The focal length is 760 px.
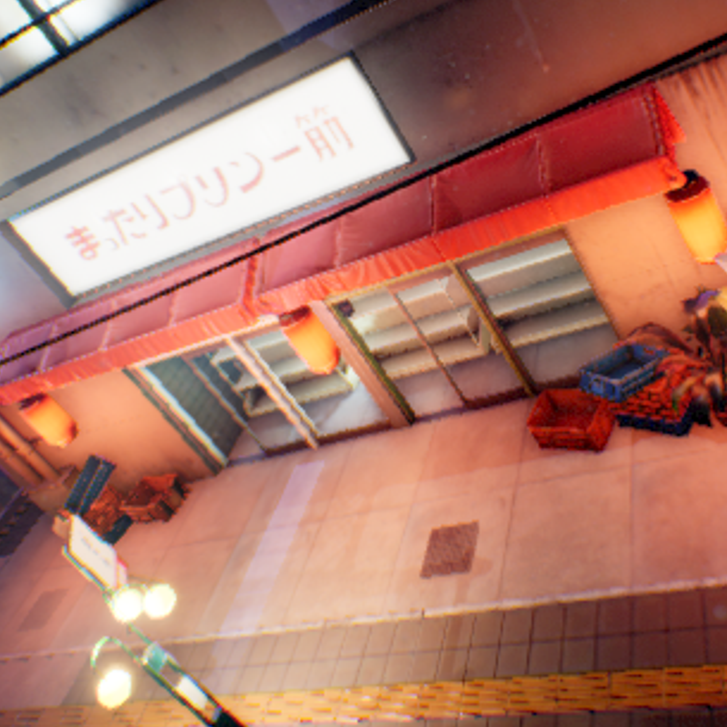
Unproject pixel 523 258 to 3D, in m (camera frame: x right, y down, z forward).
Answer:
(2.33, -1.55, 10.79)

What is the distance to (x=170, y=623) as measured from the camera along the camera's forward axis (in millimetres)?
11665

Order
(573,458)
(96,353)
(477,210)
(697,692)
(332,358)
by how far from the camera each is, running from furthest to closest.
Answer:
(96,353), (332,358), (573,458), (477,210), (697,692)

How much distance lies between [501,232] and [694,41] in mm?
2731

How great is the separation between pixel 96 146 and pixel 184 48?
2.05 m

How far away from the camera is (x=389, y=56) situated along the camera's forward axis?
7947 mm

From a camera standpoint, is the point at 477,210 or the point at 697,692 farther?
the point at 477,210

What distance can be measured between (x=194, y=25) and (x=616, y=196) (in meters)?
4.94

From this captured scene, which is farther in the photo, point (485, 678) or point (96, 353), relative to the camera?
point (96, 353)

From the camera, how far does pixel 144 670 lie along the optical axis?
11.3 m

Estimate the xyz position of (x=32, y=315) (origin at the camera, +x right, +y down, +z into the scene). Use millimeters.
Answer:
(-5004, -861, 12361)

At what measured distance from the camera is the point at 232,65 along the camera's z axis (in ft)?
27.2

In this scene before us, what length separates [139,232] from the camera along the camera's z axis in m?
10.8

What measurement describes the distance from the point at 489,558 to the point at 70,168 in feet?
23.4

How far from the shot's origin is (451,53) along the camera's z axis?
7.72m

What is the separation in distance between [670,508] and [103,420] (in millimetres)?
9352

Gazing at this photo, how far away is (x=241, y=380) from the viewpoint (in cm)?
1451

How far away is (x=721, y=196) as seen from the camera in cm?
765

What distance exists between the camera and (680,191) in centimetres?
702

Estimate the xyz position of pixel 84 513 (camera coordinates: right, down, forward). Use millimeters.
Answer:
(-4488, 2275, 13859)

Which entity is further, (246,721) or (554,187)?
(246,721)

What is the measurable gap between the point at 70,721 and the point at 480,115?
9311 millimetres

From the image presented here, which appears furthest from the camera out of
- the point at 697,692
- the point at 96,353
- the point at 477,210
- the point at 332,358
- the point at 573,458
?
the point at 96,353
